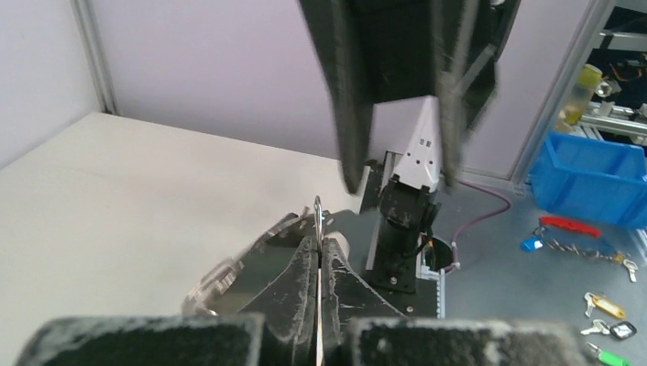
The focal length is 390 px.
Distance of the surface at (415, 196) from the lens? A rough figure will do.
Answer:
58 centimetres
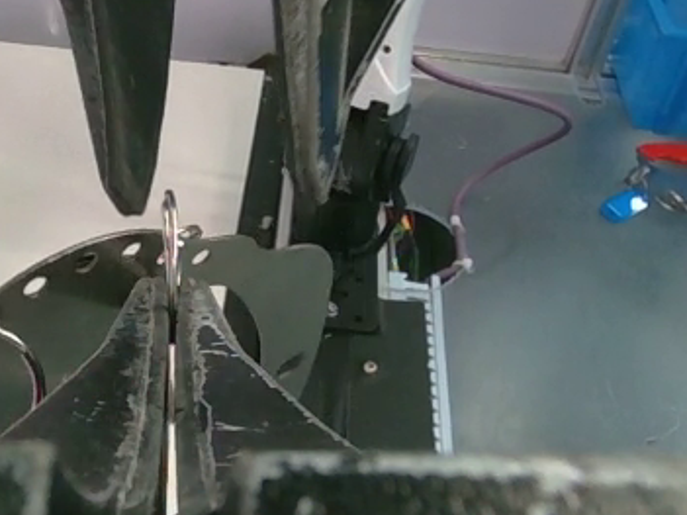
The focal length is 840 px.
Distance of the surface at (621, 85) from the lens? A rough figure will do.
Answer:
90 centimetres
